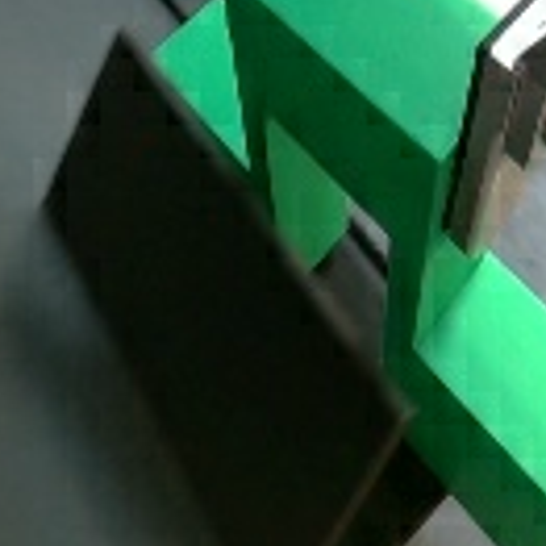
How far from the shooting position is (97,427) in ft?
0.510

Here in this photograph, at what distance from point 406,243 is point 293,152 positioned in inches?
1.96

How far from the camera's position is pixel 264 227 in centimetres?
15.3

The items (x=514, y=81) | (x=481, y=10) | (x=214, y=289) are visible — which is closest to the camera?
(x=514, y=81)

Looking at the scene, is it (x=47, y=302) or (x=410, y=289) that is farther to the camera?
(x=47, y=302)

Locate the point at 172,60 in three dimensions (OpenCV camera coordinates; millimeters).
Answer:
(-31, -51, 208)

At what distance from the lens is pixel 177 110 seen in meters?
0.174

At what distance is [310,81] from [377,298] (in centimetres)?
9.7

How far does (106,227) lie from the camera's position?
0.613 ft

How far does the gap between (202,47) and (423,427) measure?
11.1 centimetres

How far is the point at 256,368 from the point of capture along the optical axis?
15.2 cm

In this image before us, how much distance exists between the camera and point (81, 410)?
0.155m

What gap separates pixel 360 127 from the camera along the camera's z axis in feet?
0.429

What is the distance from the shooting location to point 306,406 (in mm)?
143

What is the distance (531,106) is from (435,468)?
105 mm

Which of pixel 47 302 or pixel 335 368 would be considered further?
pixel 47 302

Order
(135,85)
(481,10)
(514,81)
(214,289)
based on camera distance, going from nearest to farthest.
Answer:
(514,81) < (481,10) < (214,289) < (135,85)

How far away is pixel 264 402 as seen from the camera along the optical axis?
0.492 ft

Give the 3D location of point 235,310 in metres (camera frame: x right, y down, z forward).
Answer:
(-0.009, 0.007, 0.157)

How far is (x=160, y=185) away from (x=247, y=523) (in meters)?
0.069

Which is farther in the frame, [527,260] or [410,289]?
[527,260]

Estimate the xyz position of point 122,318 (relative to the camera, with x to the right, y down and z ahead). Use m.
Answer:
(-0.040, 0.009, 0.180)

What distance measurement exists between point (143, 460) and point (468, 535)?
13.5 centimetres
